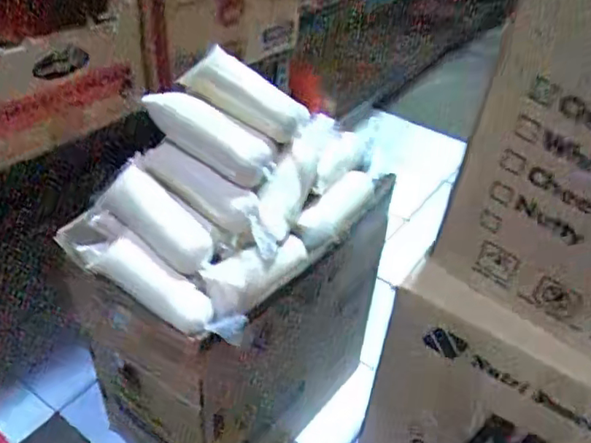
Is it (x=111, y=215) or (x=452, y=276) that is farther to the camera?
(x=452, y=276)

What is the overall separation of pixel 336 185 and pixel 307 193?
0.041 meters

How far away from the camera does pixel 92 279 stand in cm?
62.3

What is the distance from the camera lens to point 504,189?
57.5 cm

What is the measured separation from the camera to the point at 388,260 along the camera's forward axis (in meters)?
1.334

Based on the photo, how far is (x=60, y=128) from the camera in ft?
1.988

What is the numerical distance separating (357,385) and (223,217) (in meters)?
0.614

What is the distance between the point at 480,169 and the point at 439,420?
0.350 meters

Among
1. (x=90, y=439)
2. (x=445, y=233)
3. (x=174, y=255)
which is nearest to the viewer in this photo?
(x=174, y=255)

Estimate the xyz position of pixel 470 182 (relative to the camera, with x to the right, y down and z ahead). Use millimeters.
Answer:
(184, -41, 612)

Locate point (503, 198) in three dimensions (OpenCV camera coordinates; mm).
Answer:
(208, -23, 585)

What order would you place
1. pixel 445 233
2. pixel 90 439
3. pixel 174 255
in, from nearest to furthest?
pixel 174 255
pixel 445 233
pixel 90 439

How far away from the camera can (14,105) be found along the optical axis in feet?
1.966

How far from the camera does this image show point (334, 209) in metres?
0.692

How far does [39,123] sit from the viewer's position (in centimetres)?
60.7

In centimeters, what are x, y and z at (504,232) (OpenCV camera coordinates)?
(21.8, 1.1, 61.0)

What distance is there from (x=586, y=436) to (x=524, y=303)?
6.45 inches

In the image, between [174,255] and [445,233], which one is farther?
[445,233]

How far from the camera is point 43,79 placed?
22.99 inches

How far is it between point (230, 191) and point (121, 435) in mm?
495

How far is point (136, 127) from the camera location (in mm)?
591

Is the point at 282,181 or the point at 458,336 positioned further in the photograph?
the point at 458,336

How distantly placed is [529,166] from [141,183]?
381 mm
